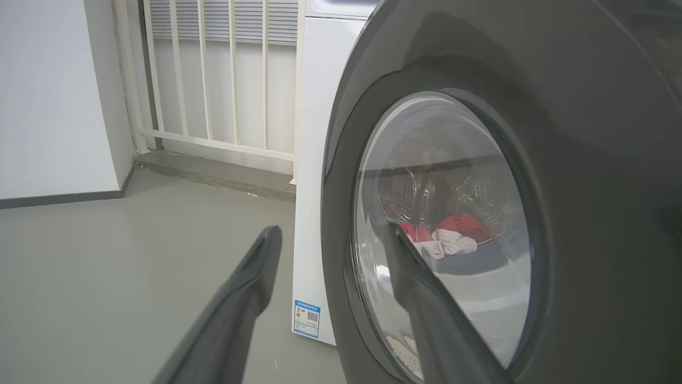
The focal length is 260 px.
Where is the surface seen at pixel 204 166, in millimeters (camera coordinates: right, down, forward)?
(-846, -240, 1591)

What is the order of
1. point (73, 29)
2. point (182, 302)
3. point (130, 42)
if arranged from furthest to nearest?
point (130, 42) > point (73, 29) > point (182, 302)

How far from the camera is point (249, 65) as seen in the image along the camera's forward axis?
1.308 meters

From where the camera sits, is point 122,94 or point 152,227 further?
point 122,94

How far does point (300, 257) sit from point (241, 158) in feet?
4.020

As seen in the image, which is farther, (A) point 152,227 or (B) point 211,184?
(B) point 211,184

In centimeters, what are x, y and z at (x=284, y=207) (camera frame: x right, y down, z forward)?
(-31.0, 1.3, 140.5)

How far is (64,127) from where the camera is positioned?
1.196 metres

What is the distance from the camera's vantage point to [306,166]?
50.0 cm

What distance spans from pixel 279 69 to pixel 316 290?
44.70 inches

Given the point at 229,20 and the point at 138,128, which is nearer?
the point at 229,20

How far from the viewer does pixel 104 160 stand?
1.313 m

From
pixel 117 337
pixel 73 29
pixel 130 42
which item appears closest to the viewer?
pixel 117 337

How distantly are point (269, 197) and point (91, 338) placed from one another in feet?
3.145

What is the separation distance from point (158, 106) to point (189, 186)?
512mm

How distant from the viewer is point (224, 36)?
4.152ft

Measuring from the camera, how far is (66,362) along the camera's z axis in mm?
563

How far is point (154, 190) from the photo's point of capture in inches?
58.79

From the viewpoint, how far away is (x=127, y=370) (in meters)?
0.572

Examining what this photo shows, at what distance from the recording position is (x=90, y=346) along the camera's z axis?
0.608 metres

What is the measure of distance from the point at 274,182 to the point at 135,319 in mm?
936

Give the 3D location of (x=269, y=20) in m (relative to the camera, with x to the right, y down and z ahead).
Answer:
(-0.338, -0.864, 1.182)

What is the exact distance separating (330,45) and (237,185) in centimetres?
125.0
